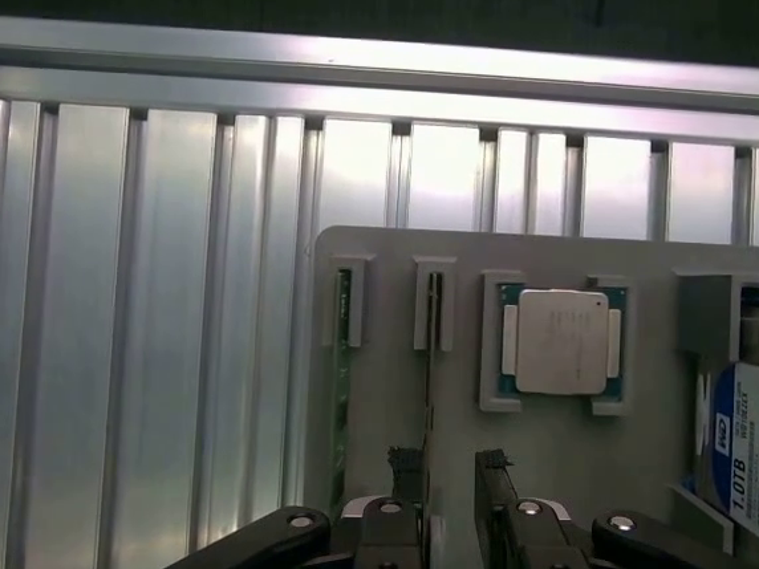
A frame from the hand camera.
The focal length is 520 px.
The square silver CPU chip at pixel x=561, y=346: how wide (inches)? Answer in a sentence.
Answer: I'd say 1.5in.
So how far away from us is the grey plastic holder tray at pixel x=579, y=459 in this picture (inches)? Answer in a sentence.
Answer: That's 8.9in.
